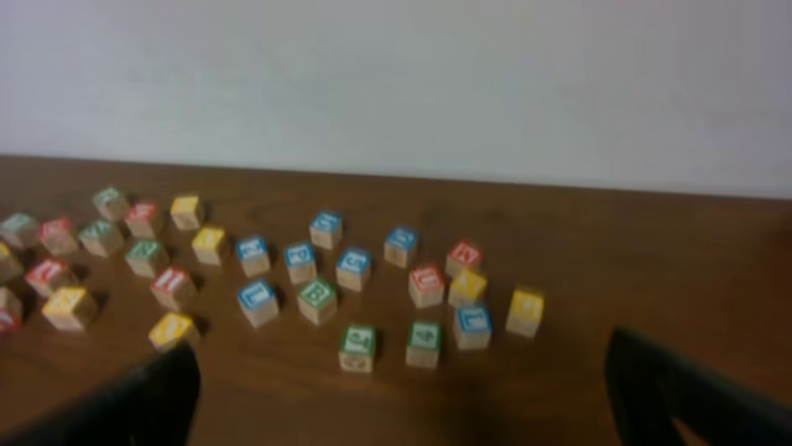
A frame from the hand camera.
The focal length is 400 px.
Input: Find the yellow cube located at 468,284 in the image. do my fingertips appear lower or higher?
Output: lower
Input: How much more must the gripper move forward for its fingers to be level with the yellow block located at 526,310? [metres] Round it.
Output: 0.26 metres
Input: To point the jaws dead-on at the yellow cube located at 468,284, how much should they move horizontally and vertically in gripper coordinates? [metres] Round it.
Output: 0.08 metres right / 0.17 metres down
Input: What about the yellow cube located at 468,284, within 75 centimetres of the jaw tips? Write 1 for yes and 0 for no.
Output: 1
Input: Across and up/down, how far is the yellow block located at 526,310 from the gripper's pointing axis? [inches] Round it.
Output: 5 inches right / 7 inches down
